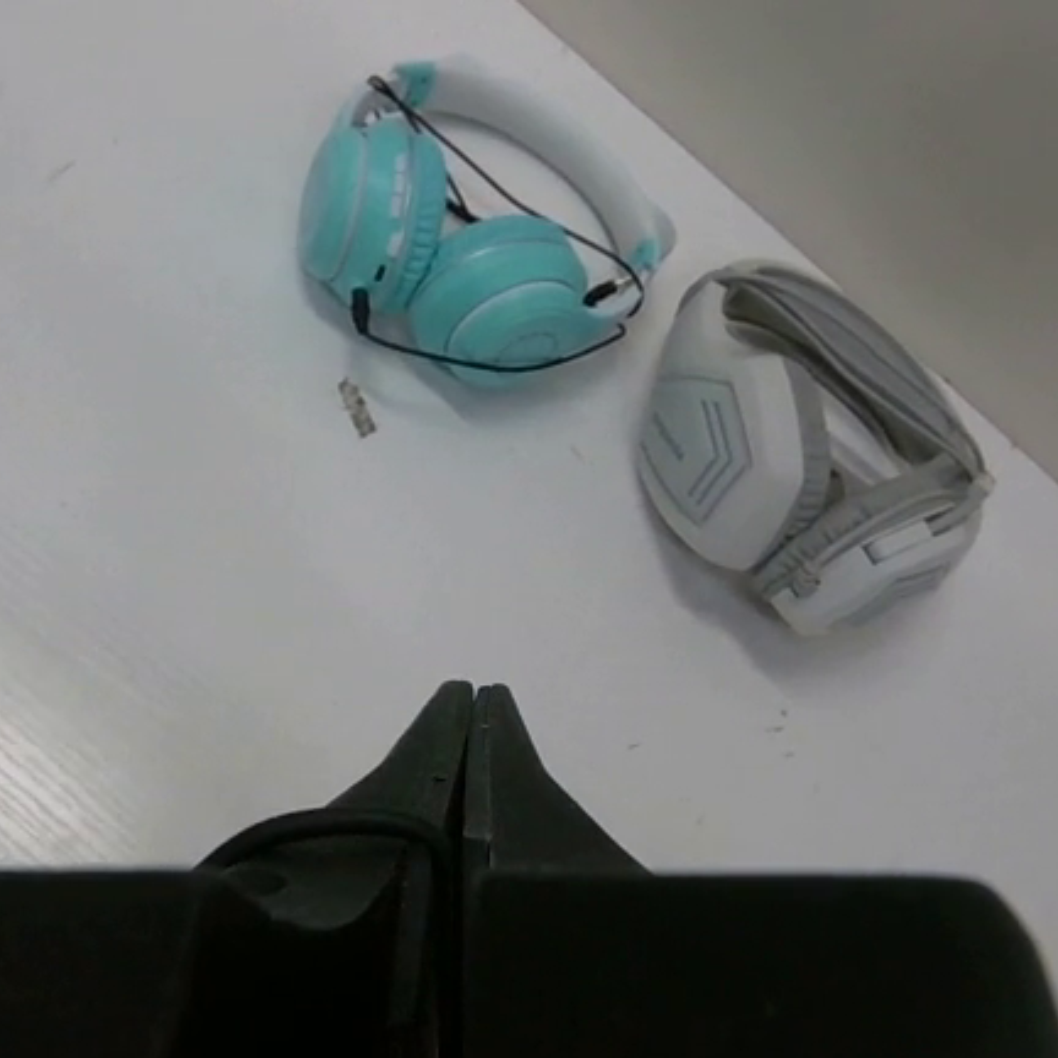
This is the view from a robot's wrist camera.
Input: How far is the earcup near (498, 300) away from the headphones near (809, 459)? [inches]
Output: 6.0
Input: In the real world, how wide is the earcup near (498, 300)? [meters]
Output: 0.084
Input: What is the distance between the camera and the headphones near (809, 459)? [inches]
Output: 16.6
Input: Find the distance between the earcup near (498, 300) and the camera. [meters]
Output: 0.423
